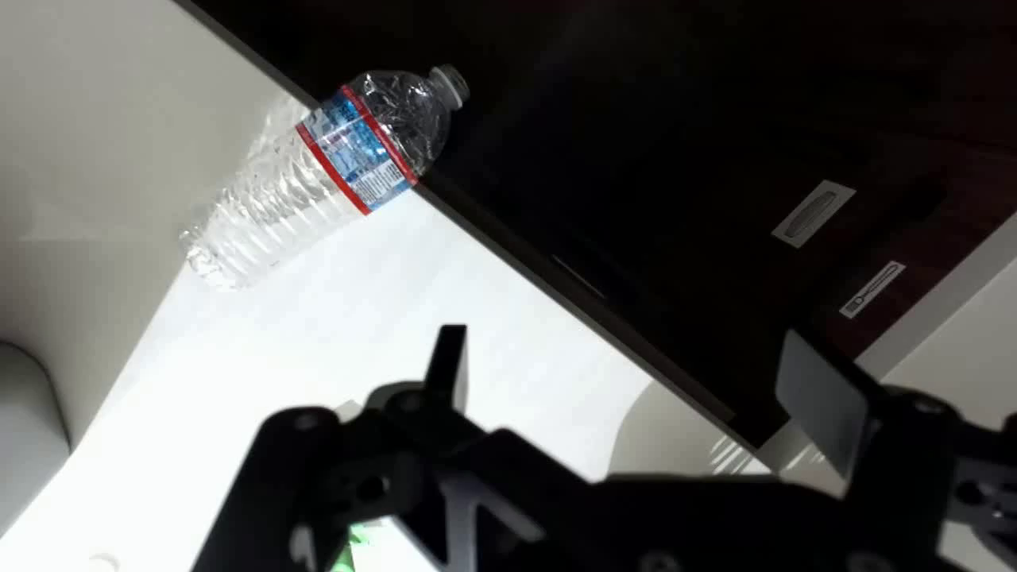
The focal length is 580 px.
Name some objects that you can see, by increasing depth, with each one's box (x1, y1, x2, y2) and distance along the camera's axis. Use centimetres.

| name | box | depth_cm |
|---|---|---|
| clear plastic water bottle | [180, 65, 469, 291] | 33.7 |
| white cylindrical object | [0, 342, 70, 535] | 39.9 |
| dark wooden cabinet | [181, 0, 1017, 445] | 105.0 |

